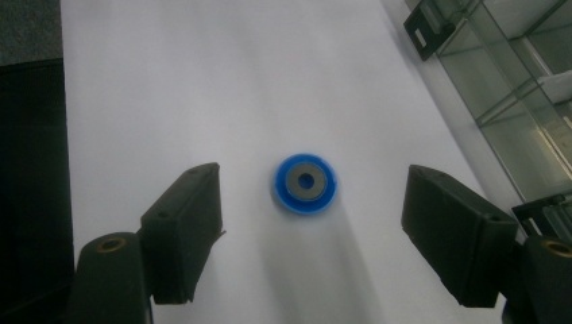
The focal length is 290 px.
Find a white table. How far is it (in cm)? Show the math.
Location: (203, 81)
Endpoints: (69, 162), (467, 162)
Size in pixels = 467 - 69 = 398 px
Real size: about 19.8 cm
Depth = focal length * real size / size in pixels = 290 * 19.8 / 398 = 14.4 cm
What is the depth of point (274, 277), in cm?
12.7
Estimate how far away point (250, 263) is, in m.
0.128
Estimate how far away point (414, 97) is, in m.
0.163
